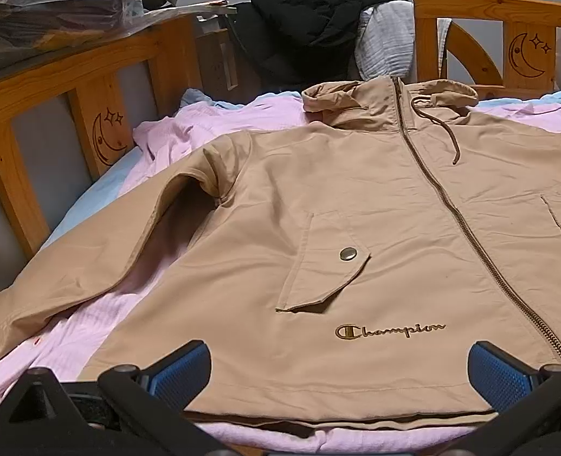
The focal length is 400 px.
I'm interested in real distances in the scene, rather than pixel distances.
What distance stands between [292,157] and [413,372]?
34.6 cm

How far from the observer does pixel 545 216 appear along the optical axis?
1.185 ft

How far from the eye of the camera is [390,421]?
18.8cm

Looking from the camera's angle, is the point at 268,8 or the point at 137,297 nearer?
the point at 137,297

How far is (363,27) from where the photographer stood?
3.488 ft

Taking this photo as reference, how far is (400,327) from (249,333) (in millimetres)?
103

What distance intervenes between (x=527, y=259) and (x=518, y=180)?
0.176 metres

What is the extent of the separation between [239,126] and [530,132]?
1.597ft

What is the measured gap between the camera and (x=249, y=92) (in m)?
1.235

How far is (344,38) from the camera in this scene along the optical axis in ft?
3.297

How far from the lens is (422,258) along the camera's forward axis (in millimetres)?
323

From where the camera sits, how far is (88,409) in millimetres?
85

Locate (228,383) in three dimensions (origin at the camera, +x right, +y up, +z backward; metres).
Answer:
(-0.033, -0.092, -0.228)

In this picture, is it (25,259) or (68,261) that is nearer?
(68,261)

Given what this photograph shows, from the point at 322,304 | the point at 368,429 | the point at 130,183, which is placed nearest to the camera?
the point at 368,429

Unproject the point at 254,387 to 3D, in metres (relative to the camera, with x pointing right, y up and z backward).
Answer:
(-0.017, -0.093, -0.224)

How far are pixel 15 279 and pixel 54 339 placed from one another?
0.215 metres

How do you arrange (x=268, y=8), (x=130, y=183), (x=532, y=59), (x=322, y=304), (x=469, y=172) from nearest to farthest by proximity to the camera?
(x=322, y=304), (x=469, y=172), (x=130, y=183), (x=532, y=59), (x=268, y=8)

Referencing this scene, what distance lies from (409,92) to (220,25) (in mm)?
743

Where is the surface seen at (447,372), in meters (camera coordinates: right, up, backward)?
(0.100, -0.089, -0.219)

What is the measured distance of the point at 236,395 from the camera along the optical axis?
219 mm

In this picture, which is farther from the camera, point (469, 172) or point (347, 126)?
point (347, 126)

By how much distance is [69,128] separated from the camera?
1.859 ft
